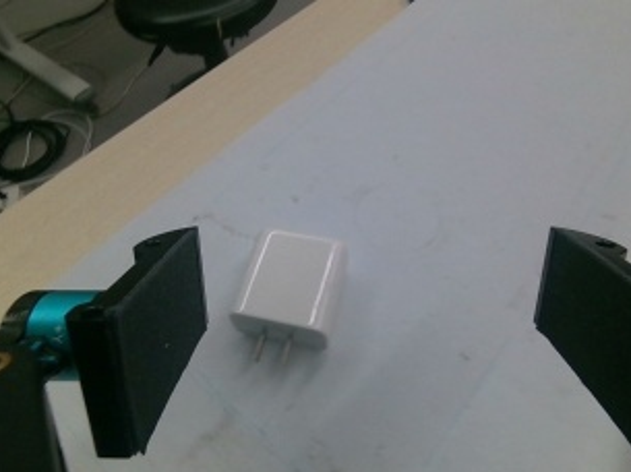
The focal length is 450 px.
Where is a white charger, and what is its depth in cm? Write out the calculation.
Position in the image: (290, 295)
Edges: (276, 340), (302, 234)
Size in the image = √((302 - 276)² + (340 - 234)²) = 109 px
Real size ≈ 5.3 cm
Depth = focal length × real size / size in the image = 450 × 5.3 / 109 = 21.9 cm
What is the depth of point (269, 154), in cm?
29.1
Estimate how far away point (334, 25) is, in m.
0.380
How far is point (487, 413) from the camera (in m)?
0.204
